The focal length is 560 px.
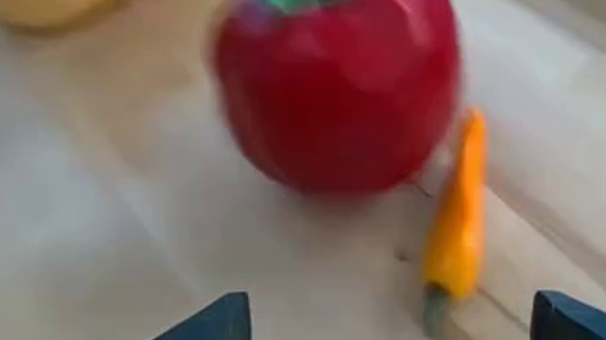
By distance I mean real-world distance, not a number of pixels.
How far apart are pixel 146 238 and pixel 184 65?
0.238 ft

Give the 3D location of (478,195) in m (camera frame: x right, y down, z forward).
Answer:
(0.049, 0.007, 0.153)

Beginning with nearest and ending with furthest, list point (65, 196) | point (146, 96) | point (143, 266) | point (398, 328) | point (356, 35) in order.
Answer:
point (356, 35) → point (398, 328) → point (143, 266) → point (65, 196) → point (146, 96)

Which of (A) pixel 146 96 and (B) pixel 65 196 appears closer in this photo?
(B) pixel 65 196

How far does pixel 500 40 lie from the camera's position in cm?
19.8

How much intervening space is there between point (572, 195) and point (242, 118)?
0.097 metres

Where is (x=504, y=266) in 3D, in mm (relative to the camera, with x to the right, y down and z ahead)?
(56, 27, 150)

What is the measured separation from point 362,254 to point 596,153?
0.078m

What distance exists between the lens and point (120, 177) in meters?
0.191

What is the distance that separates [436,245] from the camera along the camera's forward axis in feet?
0.483

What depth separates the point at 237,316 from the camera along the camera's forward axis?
0.091 metres

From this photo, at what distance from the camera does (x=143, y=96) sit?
211mm

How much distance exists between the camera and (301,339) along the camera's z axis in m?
0.148

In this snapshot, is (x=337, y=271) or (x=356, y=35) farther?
(x=337, y=271)

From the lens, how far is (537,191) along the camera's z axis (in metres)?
0.161

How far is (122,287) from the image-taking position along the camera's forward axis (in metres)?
0.167

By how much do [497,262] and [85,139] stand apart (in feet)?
0.471

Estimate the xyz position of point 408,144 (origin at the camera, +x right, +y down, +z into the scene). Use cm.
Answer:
(2.6, -0.6, 13.7)

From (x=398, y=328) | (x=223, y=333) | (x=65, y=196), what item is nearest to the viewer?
(x=223, y=333)

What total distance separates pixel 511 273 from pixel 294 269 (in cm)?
6.1

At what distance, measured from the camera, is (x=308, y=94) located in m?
0.128

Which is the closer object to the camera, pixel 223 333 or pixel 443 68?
pixel 223 333
